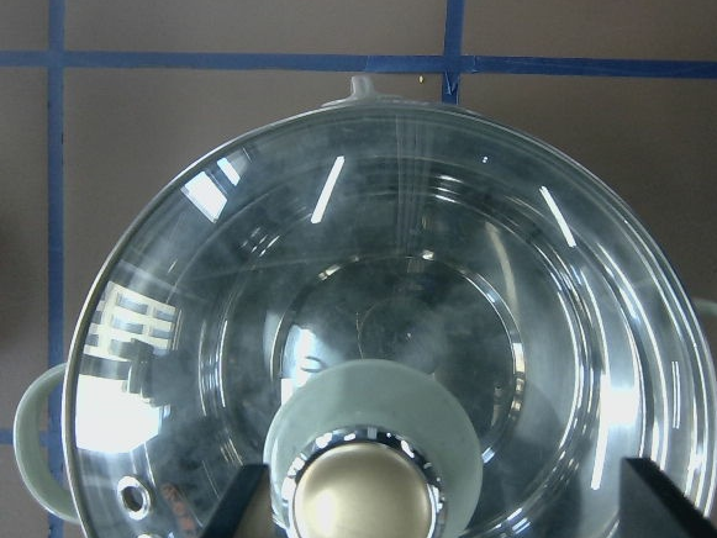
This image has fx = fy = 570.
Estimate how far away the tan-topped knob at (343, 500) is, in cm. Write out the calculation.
True size ~ 3.9 cm
Edges: (291, 500), (433, 500)
Size in pixels = 433 - 291 = 142 px
Depth = focal length * true size / size in pixels = 570 * 3.9 / 142 = 15.7 cm
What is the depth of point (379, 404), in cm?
16.7
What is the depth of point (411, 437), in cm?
16.0
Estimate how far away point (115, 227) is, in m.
0.350
